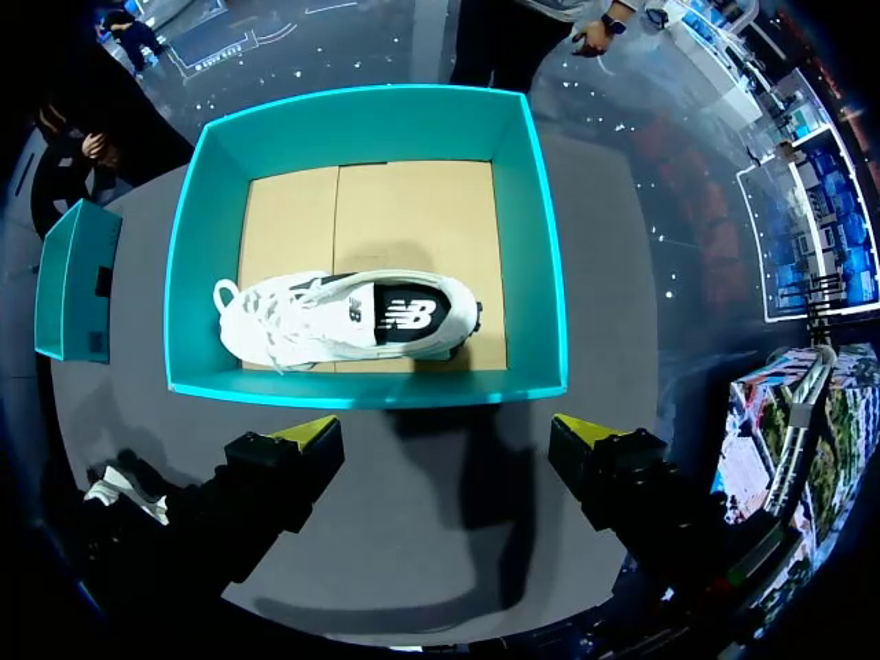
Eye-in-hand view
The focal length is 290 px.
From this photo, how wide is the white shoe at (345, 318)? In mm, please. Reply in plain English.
Roughly 73 millimeters.
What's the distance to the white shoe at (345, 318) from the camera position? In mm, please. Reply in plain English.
Close to 239 millimeters.
